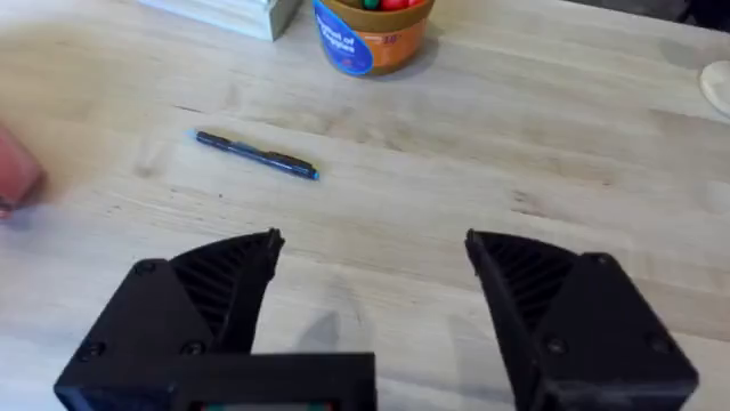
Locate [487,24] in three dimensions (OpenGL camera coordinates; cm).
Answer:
(15.3, 22.9, -54.4)

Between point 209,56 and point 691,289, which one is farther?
point 209,56

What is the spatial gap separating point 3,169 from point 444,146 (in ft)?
1.324

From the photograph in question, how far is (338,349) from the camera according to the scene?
0.355 meters

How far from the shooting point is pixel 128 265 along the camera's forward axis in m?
0.367

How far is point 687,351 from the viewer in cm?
38.4

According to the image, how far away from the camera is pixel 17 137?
1.340ft

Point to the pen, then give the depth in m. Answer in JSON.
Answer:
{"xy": [257, 154], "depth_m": 0.417}

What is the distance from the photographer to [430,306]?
37.8 cm

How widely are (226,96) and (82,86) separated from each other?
0.149 metres

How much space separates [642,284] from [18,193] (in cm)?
58.3

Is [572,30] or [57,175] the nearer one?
[57,175]

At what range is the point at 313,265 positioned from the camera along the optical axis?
38.2cm

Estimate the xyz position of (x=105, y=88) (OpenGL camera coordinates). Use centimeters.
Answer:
(-28.0, 11.8, -44.1)

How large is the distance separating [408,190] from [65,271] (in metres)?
0.318

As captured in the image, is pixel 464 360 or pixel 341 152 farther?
pixel 341 152

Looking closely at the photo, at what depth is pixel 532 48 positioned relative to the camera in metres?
0.534

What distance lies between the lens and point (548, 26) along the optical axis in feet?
1.823
